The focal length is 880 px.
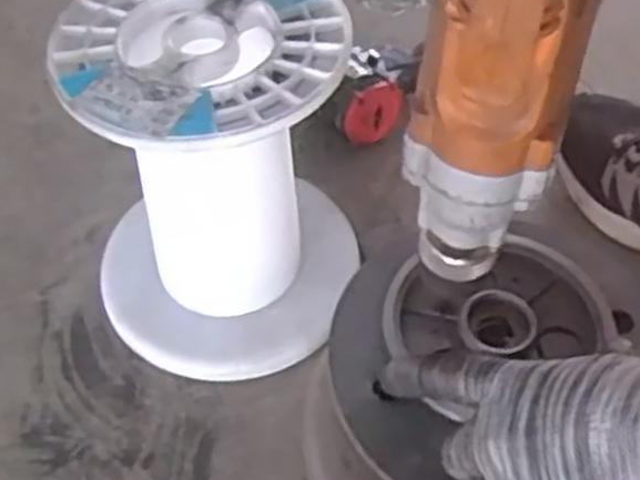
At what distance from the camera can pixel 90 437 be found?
0.590 m

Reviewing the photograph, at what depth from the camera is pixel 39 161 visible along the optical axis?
0.757 meters

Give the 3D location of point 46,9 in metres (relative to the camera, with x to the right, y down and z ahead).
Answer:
(-0.280, -0.236, 0.882)

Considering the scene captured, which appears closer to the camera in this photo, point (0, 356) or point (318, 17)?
point (318, 17)

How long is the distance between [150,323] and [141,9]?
0.227m

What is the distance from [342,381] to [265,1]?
225 millimetres

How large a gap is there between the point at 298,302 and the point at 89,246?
0.181m

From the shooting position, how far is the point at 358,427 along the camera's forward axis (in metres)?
0.471

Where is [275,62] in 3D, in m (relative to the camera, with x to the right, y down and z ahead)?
(-0.025, -0.099, 0.486)

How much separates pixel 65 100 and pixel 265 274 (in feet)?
0.685

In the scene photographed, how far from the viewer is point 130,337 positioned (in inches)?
24.88

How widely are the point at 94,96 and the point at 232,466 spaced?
25.8 centimetres

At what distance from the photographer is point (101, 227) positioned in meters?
0.705

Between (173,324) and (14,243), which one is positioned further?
(14,243)

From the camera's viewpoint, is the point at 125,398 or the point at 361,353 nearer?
the point at 361,353

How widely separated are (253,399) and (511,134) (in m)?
0.312

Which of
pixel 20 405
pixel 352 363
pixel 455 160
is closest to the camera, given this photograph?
pixel 455 160

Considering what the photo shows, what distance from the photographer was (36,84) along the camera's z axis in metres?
0.800

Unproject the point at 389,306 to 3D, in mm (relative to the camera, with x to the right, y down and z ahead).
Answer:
(40, 38, 504)

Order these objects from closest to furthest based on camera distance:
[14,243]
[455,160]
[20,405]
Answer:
1. [455,160]
2. [20,405]
3. [14,243]

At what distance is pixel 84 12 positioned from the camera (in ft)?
1.691

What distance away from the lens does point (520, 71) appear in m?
0.333

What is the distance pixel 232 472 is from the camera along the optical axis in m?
0.575
